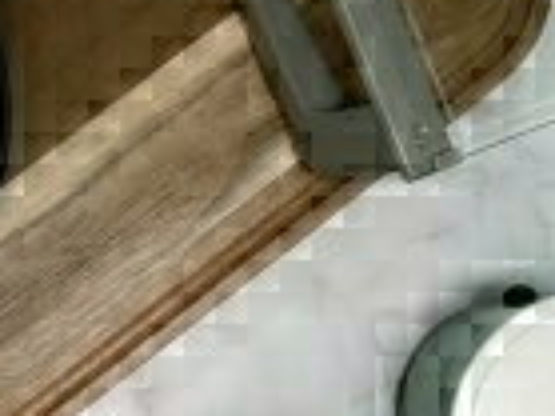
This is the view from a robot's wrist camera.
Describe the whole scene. A brown board with a groove along its edge lies diagonally across a pale, marbled surface. Grey angular parts, which may belong to a gripper, reach in from the top. A round object with a dark green rim and a white inner part is partly visible in the lower right corner.
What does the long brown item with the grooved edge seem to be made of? It seems to be made of wood, with a visible grain.
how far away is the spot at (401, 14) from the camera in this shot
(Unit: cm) ~45.5 cm
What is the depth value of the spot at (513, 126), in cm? ~53.6 cm
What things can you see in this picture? A wooden board, grey gripper-like parts, a round green and white object, a pale marbled surface
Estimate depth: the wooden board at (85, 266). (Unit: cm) ~48.9 cm
